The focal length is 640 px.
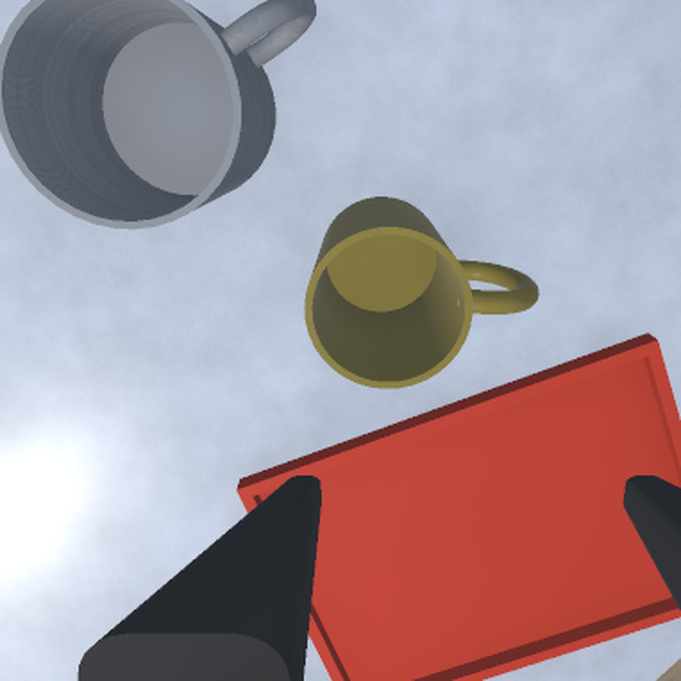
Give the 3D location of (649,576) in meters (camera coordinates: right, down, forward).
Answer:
(0.193, 0.146, 0.402)

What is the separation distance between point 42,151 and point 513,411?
0.271 m

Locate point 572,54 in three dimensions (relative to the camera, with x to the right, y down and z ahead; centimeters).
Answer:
(11.6, -14.3, 30.9)

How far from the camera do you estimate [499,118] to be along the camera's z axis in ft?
1.049

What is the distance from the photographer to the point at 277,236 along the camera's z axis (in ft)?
1.127

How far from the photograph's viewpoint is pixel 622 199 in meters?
0.331

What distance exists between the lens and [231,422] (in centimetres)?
38.0

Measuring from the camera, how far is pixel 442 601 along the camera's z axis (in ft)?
1.352

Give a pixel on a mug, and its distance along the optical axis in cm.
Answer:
(399, 295), 34.8 cm

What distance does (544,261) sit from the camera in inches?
13.50

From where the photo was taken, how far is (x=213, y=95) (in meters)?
0.318

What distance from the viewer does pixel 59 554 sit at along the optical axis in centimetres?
41.2

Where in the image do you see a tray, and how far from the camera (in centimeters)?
(490,528), 39.4 centimeters
